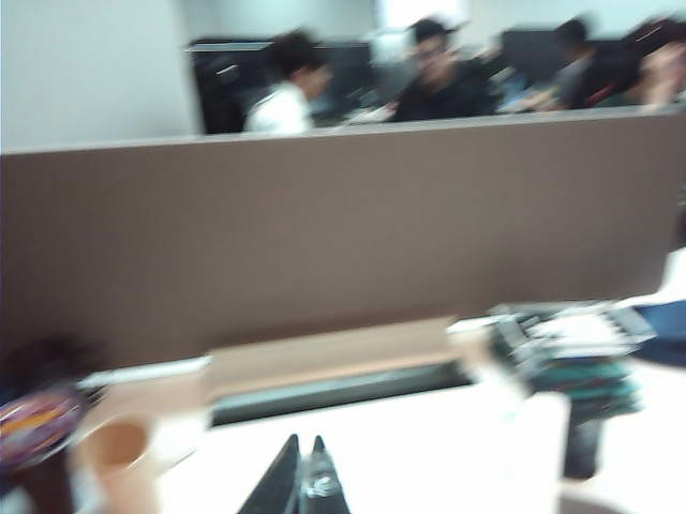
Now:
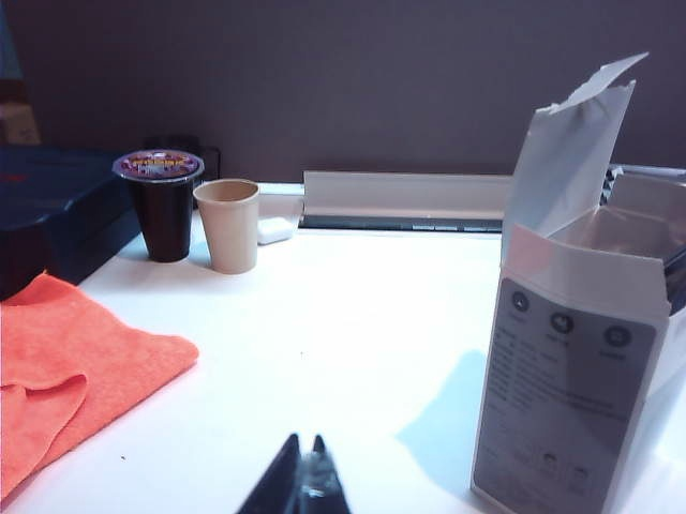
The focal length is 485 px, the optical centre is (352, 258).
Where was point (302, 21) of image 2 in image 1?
[184, 206]
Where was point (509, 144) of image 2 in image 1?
[415, 289]
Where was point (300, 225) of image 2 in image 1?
[208, 425]
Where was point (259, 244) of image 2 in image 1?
[163, 471]
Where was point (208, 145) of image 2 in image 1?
[90, 341]
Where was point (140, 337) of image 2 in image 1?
out of view
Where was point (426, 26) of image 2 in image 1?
[315, 196]
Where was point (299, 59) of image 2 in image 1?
[185, 242]
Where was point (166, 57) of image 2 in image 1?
[28, 259]
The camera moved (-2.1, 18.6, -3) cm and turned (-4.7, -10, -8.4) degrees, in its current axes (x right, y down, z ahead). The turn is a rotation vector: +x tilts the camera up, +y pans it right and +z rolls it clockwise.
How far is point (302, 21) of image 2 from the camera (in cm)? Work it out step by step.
In image 1: (184, 206)
Lens distortion: small
Corrected for the turn = (184, 206) rotated by (4.7, 10, 8.4) degrees = (284, 151)
Parallax in y = 151 − 21 = 130 px
Pixels from centre = 151 − 258 = -107 px
Depth = (focal length × move down − pixels from centre × move ahead) / parallax = (485 × 18.6 − (-107) × (-3)) / 130 = (9021 − 321) / 130 = 8700 / 130 = 66.9 cm
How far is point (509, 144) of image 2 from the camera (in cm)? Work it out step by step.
In image 1: (415, 289)
Lens distortion: small
Corrected for the turn = (415, 289) rotated by (4.7, 10, 8.4) degrees = (501, 265)
Parallax in y = 265 − 144 = 121 px
Pixels from centre = 265 − 258 = 7 px
Depth = (focal length × move down − pixels from centre × move ahead) / parallax = (485 × 18.6 − 7 × (-3)) / 121 = (9021 − (-21)) / 121 = 9042 / 121 = 74.7 cm
